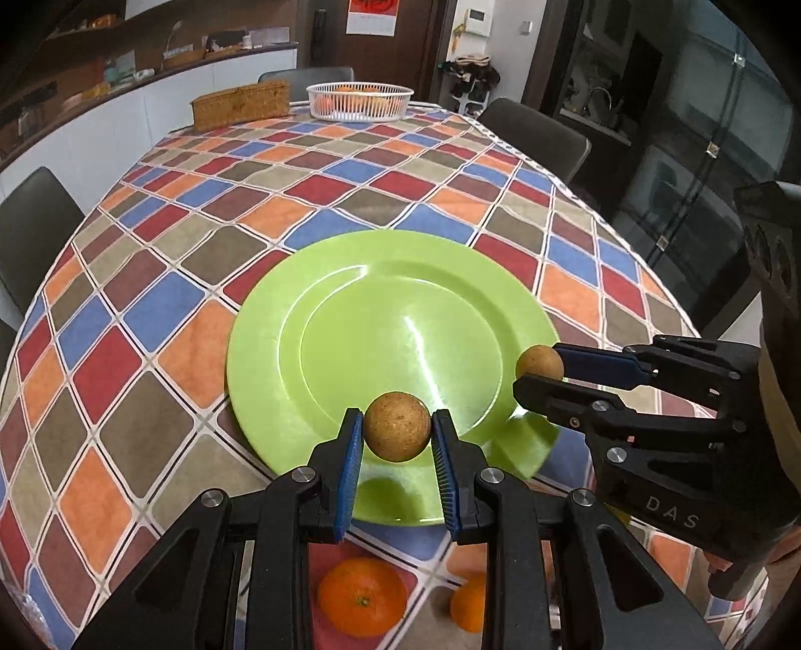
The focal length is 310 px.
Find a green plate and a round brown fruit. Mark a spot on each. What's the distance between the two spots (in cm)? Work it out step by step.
Green plate: at (360, 317), depth ≈ 21.0 cm
Round brown fruit: at (396, 432), depth ≈ 10.4 cm
Offset in the image plane ≈ 5.4 cm
Depth offset = 21.0 − 10.4 = 10.6 cm
Straight-line distance = √(offset in the image plane² + depth offset²) = √(5.4² + 10.6²) = 11.9 cm
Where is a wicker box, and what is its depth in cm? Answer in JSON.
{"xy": [265, 100], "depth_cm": 52.7}
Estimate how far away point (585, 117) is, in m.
1.75
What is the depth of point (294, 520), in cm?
6.1
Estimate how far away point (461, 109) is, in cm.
154.8
